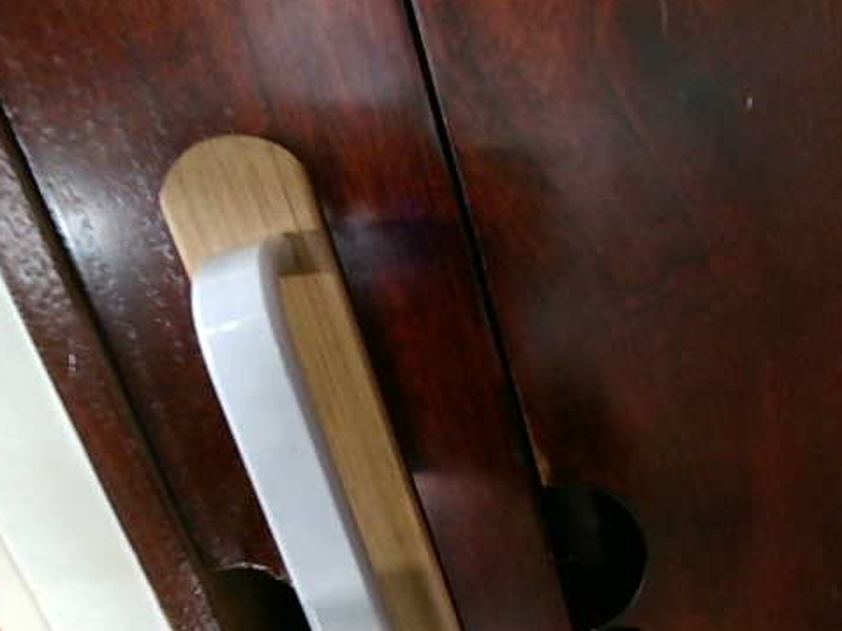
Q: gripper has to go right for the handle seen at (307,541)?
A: No
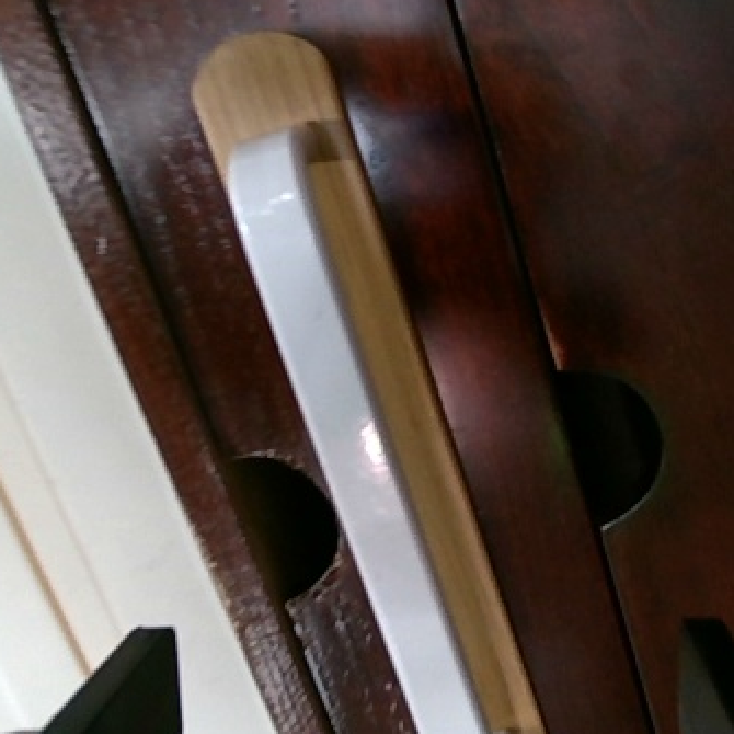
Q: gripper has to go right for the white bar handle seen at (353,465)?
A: No
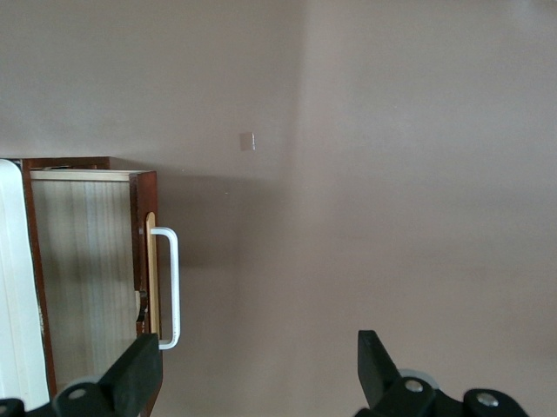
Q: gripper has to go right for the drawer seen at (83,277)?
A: No
